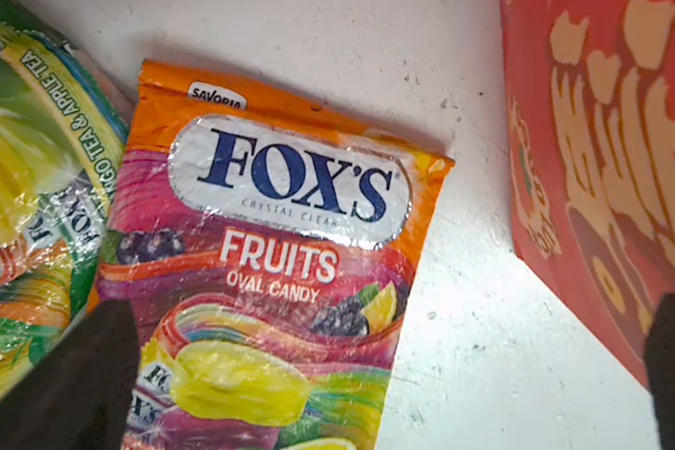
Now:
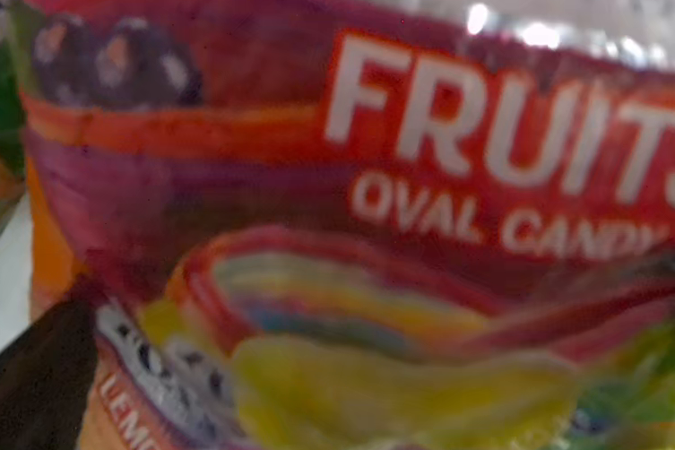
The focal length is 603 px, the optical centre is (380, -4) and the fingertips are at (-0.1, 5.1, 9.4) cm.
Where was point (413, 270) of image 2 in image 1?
[243, 306]
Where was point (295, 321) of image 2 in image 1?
[204, 333]
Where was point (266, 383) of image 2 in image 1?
[189, 363]
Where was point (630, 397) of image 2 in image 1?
[318, 392]
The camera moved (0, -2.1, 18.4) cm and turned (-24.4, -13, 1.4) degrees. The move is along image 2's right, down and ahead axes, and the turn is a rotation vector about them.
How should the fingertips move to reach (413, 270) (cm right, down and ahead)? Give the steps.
Match in image 1: (243, 306)
Lens distortion: small, but non-square pixels can throw off triangulation
Estimated depth ≈ 7.2 cm
Right of the camera ≈ 0.4 cm
Down from the camera ≈ 3.0 cm
Offset = (right, down, depth) - fingertips = (0.4, 3.0, 7.2) - (-0.1, 5.1, 9.4) = (0.5, -2.1, -2.2) cm
Between the fingers? no
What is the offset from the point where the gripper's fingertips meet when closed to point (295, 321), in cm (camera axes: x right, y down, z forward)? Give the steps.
Match in image 1: (204, 333)
Lens distortion: small, but non-square pixels can throw off triangulation
Estimated depth ≈ 7.5 cm
Right of the camera ≈ -1.1 cm
Down from the camera ≈ 3.8 cm
Offset = (right, down, depth) - fingertips = (-1.1, 3.8, 7.5) - (-0.1, 5.1, 9.4) = (-1.0, -1.3, -1.9) cm
Between the fingers? no
